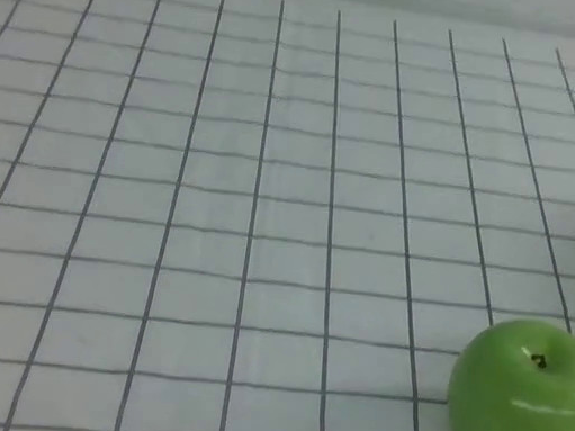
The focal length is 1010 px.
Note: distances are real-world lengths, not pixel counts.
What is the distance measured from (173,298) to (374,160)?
0.641 ft

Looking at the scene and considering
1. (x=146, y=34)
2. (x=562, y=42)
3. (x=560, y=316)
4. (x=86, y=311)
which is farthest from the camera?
(x=562, y=42)

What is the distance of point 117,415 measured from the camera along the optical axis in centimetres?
49.6

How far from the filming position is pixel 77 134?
67.1 cm

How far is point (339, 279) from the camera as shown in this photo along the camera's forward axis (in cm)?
58.9

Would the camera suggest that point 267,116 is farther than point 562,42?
No

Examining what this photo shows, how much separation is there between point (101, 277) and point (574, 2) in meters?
0.496

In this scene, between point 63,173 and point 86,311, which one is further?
point 63,173

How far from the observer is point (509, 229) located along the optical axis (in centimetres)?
64.7

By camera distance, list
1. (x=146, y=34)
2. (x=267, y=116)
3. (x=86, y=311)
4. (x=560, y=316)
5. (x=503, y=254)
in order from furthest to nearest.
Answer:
1. (x=146, y=34)
2. (x=267, y=116)
3. (x=503, y=254)
4. (x=560, y=316)
5. (x=86, y=311)

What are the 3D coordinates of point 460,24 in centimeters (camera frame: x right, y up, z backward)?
(15.0, 16.6, -87.1)

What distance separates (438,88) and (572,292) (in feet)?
0.772

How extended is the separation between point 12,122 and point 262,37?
0.712 feet

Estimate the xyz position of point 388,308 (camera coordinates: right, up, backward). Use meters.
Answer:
(0.057, -0.053, -0.575)

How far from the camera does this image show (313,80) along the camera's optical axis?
2.505 feet

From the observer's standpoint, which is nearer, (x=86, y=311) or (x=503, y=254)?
(x=86, y=311)

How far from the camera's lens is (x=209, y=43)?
785mm

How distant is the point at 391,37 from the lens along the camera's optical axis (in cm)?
83.2

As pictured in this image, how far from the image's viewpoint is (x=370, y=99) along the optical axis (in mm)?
752

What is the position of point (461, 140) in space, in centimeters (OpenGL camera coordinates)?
(12.6, 5.5, -72.7)

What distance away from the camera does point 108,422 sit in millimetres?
492

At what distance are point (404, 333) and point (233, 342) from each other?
9.5 cm

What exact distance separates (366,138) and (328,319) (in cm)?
18.8
